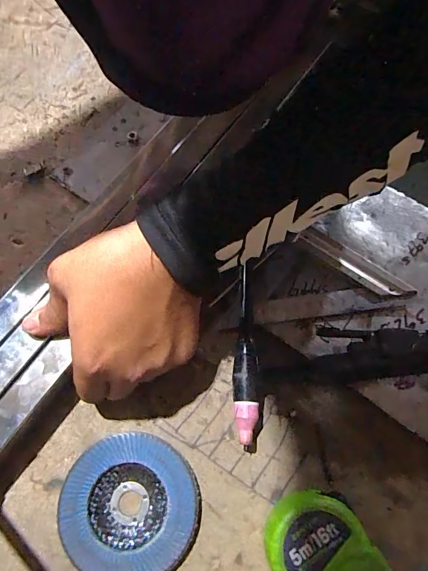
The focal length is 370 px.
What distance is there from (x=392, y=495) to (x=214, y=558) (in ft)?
0.457

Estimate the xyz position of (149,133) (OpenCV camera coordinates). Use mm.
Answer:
(-68, -156, 388)

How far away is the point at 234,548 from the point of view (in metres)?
0.251

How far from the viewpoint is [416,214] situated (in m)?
0.365

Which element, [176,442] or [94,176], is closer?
[176,442]

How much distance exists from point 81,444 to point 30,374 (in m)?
0.068

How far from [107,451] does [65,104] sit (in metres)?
0.355

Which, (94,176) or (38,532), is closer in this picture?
(38,532)

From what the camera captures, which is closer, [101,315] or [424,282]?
[101,315]

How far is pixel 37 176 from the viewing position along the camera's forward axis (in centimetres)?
36.3

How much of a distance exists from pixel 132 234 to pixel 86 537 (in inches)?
8.24

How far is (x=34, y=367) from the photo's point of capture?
0.262 meters

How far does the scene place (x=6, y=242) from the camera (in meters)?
0.336

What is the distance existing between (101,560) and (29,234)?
0.273 m

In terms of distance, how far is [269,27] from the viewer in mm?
248

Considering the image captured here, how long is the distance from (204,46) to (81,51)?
249mm

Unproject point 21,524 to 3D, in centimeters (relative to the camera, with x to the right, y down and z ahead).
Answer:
(-13.8, 17.1, 24.9)

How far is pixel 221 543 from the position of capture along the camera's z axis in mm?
252

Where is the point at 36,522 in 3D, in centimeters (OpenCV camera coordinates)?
(-12.7, 17.1, 25.0)

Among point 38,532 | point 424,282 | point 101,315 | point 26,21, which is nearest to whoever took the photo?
point 101,315

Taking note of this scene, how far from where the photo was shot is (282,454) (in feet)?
0.906

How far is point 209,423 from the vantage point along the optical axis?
0.283 m

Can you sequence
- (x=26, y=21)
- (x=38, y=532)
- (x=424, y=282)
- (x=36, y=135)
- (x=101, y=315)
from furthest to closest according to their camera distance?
(x=26, y=21) → (x=36, y=135) → (x=424, y=282) → (x=38, y=532) → (x=101, y=315)
